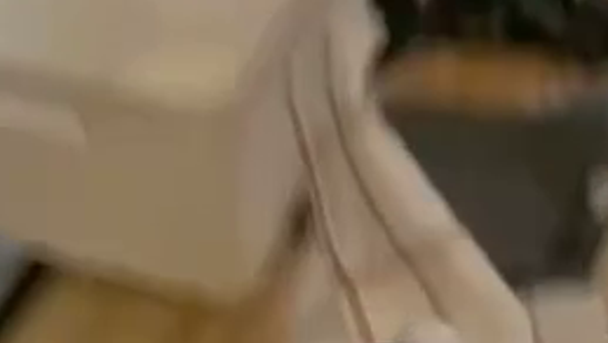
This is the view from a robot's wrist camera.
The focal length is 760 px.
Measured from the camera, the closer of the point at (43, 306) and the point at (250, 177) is the point at (250, 177).
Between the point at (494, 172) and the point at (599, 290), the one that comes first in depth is the point at (599, 290).
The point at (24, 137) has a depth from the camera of 53 cm.
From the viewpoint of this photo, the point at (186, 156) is 48 cm away.
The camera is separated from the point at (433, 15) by 35 cm.
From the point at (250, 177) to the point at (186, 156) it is 6 cm.
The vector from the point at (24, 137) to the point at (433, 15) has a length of 31 cm.
